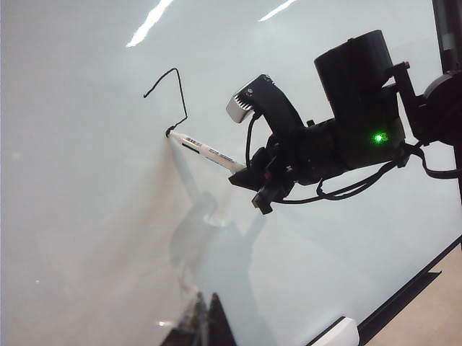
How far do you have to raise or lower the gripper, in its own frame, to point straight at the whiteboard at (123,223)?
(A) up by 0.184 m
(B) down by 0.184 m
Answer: (B) down by 0.184 m
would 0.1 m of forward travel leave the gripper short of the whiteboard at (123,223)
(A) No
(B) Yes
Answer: (B) Yes
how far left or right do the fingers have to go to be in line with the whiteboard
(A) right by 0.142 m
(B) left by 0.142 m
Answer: (B) left by 0.142 m
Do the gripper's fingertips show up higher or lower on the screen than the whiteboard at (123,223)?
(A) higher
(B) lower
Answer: (B) lower
